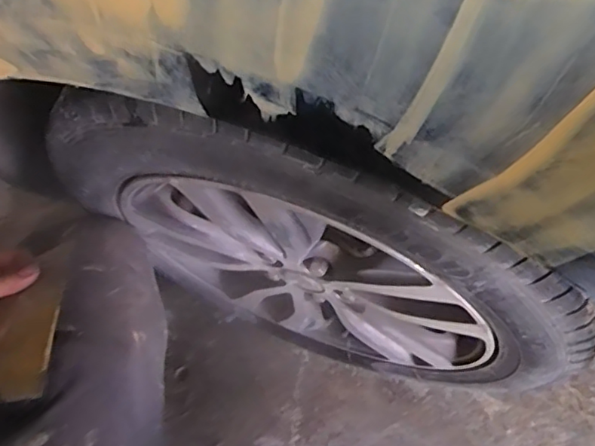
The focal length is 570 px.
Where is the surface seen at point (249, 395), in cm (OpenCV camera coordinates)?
(-7.6, 27.4, 91.2)

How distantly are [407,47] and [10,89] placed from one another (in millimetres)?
533

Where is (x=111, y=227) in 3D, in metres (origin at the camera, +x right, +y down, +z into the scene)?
(-0.216, 0.005, 0.677)

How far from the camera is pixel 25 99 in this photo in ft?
2.10

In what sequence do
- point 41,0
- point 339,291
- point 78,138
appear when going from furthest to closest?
point 339,291
point 78,138
point 41,0

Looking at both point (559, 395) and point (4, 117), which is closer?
point (4, 117)

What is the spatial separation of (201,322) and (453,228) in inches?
26.83

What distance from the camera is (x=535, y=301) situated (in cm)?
43.6

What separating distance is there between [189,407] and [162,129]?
0.61 metres

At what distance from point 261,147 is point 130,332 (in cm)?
31.7

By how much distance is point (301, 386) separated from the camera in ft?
3.00

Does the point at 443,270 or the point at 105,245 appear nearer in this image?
the point at 443,270

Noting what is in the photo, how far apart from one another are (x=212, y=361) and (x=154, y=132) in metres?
0.58

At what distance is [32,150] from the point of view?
723 mm

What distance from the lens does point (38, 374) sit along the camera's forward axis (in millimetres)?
492

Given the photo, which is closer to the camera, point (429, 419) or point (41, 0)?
point (41, 0)

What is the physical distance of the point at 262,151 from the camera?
397 millimetres

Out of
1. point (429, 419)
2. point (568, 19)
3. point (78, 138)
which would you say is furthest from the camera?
point (429, 419)

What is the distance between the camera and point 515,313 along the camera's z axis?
0.46 meters

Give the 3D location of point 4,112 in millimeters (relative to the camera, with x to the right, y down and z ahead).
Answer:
(-322, -121, 647)

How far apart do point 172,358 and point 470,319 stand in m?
0.58

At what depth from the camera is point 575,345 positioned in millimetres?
487

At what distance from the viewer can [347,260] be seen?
0.60 meters
